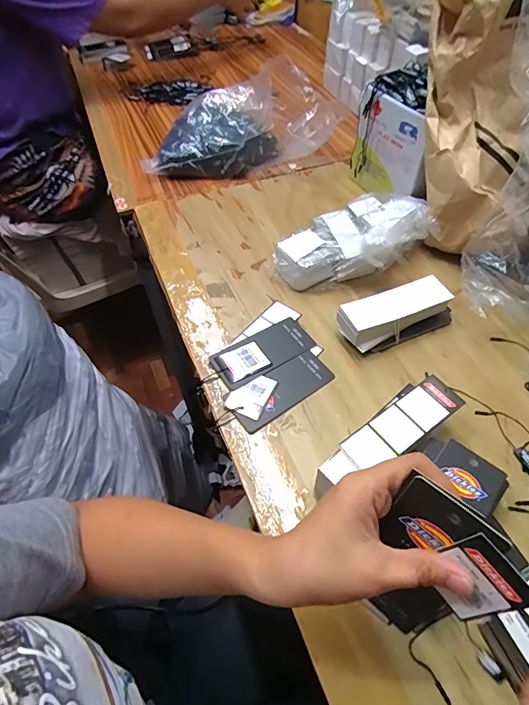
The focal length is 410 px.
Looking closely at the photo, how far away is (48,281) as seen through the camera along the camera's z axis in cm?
113.0

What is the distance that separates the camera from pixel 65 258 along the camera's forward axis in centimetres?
110.0

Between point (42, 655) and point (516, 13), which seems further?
point (516, 13)

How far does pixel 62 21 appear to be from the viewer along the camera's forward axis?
730mm

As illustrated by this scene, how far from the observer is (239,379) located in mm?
412

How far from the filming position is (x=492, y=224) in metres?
0.449

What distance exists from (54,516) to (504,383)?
431 millimetres

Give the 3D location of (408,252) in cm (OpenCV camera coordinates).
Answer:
(18.5, -13.0, 52.3)

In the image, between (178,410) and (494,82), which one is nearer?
(494,82)

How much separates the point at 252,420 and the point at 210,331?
0.392 ft

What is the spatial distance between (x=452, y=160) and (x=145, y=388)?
1212mm

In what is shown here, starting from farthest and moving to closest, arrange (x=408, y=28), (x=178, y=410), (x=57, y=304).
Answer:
(x=178, y=410) > (x=57, y=304) > (x=408, y=28)

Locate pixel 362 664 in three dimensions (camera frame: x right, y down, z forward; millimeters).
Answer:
(67, 211, 275)

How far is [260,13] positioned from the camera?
114.9cm

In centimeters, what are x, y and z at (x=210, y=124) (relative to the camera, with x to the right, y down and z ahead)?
(-8.6, -36.0, 63.9)

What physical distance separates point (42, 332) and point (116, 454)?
0.310m

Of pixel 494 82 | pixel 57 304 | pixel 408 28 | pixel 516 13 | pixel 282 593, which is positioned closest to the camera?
pixel 282 593

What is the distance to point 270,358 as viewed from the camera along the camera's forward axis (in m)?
0.428

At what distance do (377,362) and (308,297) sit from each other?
119 millimetres

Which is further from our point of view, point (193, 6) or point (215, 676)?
point (193, 6)

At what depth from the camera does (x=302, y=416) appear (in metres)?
0.394

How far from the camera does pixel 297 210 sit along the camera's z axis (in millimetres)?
586

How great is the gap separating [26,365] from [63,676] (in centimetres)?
42.9
